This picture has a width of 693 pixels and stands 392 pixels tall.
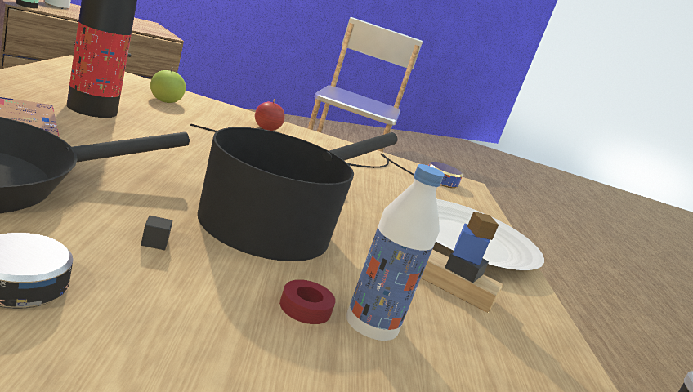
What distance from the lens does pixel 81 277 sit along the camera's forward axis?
1.884 ft

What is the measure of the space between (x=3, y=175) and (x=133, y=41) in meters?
1.160

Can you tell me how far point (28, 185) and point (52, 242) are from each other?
11.1 cm

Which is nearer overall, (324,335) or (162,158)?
(324,335)

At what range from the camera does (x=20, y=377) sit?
434mm

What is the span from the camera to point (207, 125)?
1.190m

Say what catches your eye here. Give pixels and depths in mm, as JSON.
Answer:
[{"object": "pot", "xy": [274, 201], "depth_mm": 700}, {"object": "can", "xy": [450, 174], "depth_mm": 1304}, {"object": "block", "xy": [459, 285], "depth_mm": 792}]

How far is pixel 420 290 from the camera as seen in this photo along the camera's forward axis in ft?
2.567

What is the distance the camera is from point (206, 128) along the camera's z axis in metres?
1.155

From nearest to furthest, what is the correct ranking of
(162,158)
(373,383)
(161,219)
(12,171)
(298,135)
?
(373,383) < (161,219) < (12,171) < (162,158) < (298,135)

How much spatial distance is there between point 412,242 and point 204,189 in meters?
0.313

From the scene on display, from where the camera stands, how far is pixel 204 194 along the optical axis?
2.479ft

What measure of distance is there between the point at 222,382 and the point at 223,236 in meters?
0.264

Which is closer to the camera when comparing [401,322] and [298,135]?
[401,322]

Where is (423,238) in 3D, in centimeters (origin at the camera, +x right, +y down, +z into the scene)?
(8.2, 4.4, 59.4)

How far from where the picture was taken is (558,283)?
8.989 ft

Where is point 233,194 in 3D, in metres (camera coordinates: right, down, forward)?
(-0.143, -0.002, 0.709)

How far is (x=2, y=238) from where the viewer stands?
0.533m
